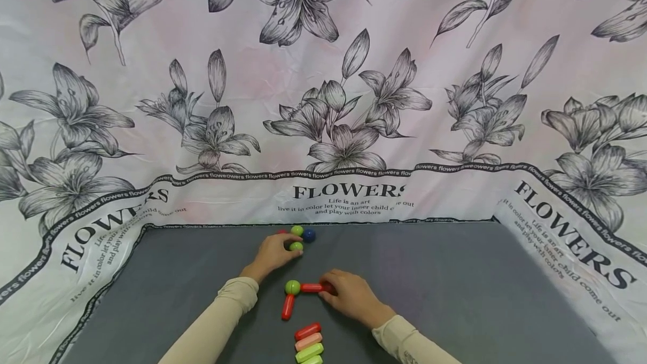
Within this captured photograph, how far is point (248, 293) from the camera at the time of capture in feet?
1.525

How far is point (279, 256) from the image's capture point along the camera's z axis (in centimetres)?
56.6

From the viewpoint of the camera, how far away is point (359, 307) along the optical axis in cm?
45.5

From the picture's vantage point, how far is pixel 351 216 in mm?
733

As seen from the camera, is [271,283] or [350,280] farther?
[271,283]

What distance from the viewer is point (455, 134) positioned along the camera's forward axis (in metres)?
0.674

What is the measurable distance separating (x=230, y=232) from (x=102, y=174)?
0.327 m

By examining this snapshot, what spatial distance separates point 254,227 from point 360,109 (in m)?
0.459

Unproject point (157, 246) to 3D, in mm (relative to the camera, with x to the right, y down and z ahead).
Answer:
(-440, 189, 669)

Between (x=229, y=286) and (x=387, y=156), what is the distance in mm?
443

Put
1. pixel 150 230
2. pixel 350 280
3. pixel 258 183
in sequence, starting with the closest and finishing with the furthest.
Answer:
pixel 350 280 → pixel 258 183 → pixel 150 230

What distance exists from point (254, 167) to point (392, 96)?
342mm

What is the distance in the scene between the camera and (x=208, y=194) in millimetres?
643

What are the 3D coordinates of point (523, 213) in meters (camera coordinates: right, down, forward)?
(0.518, 0.089, 0.690)

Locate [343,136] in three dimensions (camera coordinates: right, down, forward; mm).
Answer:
(43, -108, 558)

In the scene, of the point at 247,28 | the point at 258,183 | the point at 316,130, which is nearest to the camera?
the point at 247,28

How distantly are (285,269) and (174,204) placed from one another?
0.338 metres

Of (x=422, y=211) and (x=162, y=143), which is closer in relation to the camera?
(x=162, y=143)

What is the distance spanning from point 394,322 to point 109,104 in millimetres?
651

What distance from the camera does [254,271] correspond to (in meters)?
0.518

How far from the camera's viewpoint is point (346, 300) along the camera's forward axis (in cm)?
47.6

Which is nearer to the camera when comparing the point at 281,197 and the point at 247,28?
the point at 247,28

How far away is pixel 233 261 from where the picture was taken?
62.3 centimetres
